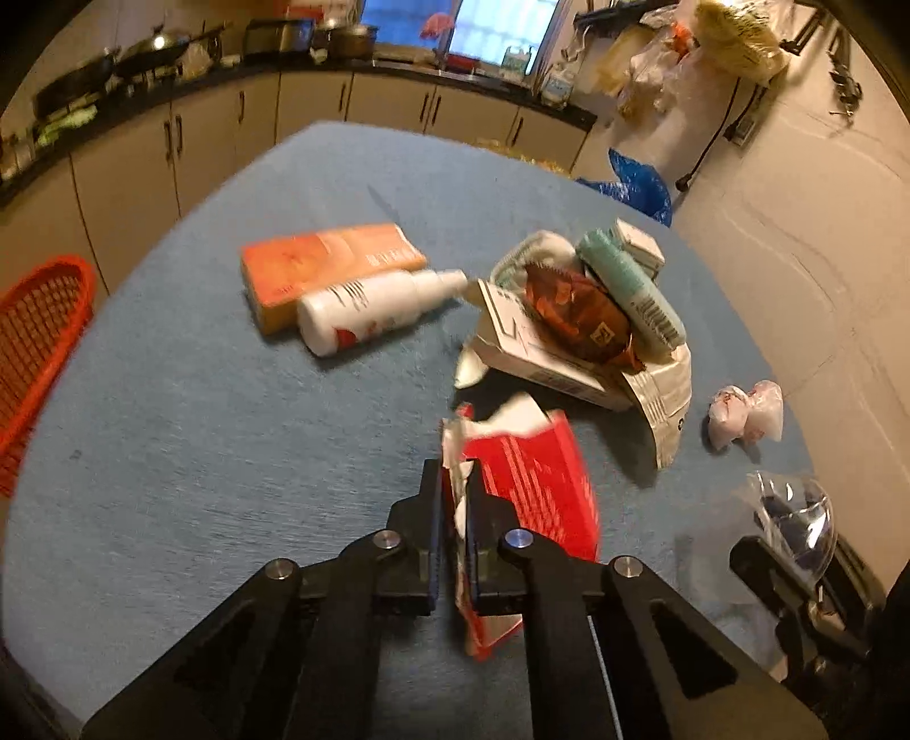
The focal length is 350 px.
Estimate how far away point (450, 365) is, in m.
0.184
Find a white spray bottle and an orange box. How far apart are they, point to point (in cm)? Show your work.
White spray bottle: at (376, 307), depth: about 16.3 cm
Orange box: at (324, 261), depth: about 17.3 cm
Difference in the image plane: about 4.3 cm
Depth difference = 17.3 - 16.3 = 1.0 cm
Total distance = sqrt(difference in the image plane^2 + depth difference^2) = sqrt(4.3^2 + 1.0^2) = 4.4 cm
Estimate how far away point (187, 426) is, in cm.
12.1
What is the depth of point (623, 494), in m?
0.164
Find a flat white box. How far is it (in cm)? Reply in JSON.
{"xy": [529, 348], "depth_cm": 15.6}
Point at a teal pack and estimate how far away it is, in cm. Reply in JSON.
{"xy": [631, 284], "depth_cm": 15.5}
